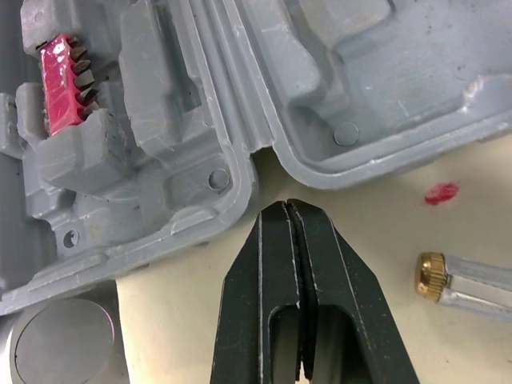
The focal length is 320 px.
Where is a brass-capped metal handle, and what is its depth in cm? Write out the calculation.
Location: (448, 280)
Opposite edges: (460, 308), (471, 261)
Size in pixels = √((471 - 460)² + (308 - 261)²) = 48 px
True size ≈ 1.3 cm
Depth = focal length · true size / size in pixels = 320 · 1.3 / 48 = 8.7 cm
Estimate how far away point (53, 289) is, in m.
0.108
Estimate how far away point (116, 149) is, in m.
0.120
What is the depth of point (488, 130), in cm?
7.3
